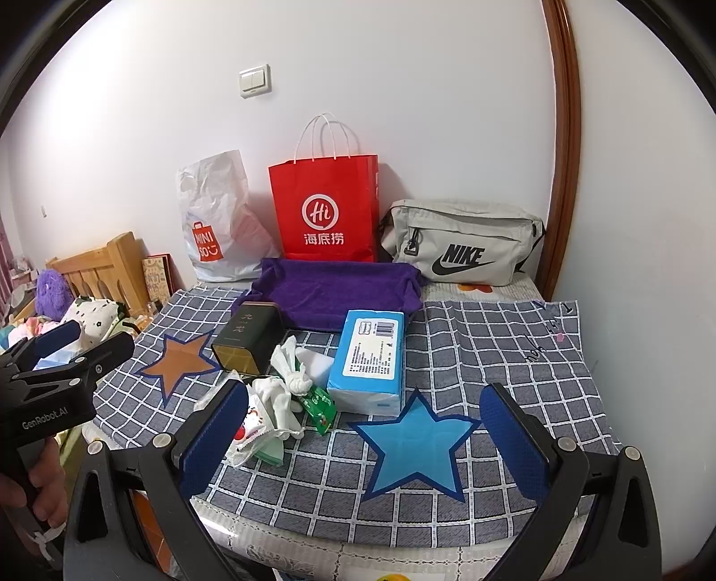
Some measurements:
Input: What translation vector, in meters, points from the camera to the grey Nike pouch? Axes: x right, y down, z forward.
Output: 0.251, -0.133, 0.555
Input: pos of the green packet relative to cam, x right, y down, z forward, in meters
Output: -0.056, 0.130, 0.331
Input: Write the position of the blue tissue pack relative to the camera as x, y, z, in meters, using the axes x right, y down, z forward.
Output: 0.004, 0.085, 0.338
